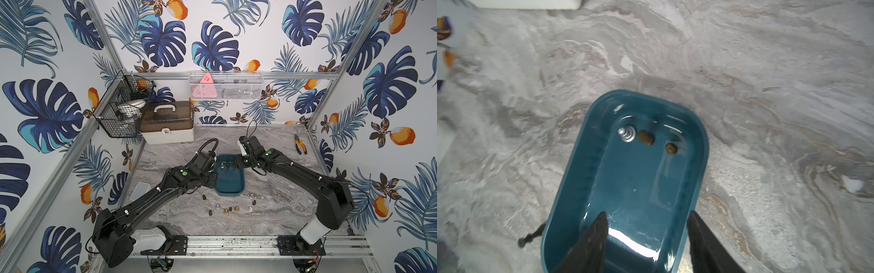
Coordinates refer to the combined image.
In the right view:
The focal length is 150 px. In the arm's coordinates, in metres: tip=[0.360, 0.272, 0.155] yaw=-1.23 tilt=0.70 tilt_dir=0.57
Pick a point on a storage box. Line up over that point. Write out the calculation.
Storage box: at (638, 180)
Where the gripper would land: (666, 189)
Error right in the image ≈ -0.044 m
Error up in the image ≈ 0.013 m
Image right, in the arm's axes = (cos(yaw), sin(yaw)) = (cos(-1.23), sin(-1.23)) = (0.334, -0.942)
Image up, in the arm's axes = (-sin(yaw), cos(yaw)) = (0.942, 0.334)
Move = error right × image right + error up × image up = -0.044 × (0.334, -0.942) + 0.013 × (0.942, 0.334) = (-0.002, 0.046) m
Target = tip + move = (0.360, 0.272) + (-0.002, 0.046) = (0.358, 0.318) m
Length of the move = √((-0.002)² + 0.046²) = 0.046 m
Lined up before the move (within 0.02 m)? 0.046 ≥ 0.02, so no
